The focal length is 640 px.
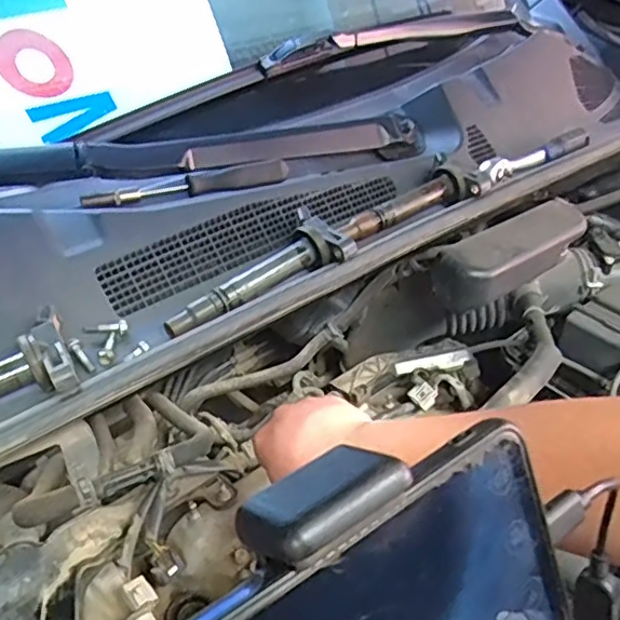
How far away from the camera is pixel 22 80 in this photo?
1.319 meters

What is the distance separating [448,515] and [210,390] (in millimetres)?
645

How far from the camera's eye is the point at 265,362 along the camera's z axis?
3.542ft

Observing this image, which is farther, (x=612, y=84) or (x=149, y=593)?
(x=612, y=84)

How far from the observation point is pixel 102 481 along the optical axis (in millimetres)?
479

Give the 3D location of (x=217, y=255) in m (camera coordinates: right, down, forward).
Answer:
(-0.080, -0.047, 0.553)

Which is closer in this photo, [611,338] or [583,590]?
[583,590]

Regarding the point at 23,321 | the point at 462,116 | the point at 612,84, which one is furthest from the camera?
the point at 612,84

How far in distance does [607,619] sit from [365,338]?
632 millimetres

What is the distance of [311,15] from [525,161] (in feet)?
2.856

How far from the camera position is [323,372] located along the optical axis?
1.085 metres

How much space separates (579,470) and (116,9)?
1.573 meters

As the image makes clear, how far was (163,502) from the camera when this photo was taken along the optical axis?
602 millimetres

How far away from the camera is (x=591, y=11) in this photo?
1.071 meters

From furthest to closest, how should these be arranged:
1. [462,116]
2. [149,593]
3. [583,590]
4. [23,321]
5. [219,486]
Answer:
[462,116] > [219,486] > [149,593] > [23,321] > [583,590]

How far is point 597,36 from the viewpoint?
3.495ft

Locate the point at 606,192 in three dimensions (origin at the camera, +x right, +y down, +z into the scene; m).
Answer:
(0.464, -0.183, 1.002)

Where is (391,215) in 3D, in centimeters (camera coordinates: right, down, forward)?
(7.7, -8.9, 60.2)

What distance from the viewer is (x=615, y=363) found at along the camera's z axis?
2.417 ft

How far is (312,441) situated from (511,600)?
0.944ft

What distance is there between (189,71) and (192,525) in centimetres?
118.9

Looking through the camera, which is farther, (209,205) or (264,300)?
(209,205)

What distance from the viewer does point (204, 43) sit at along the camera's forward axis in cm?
152.8
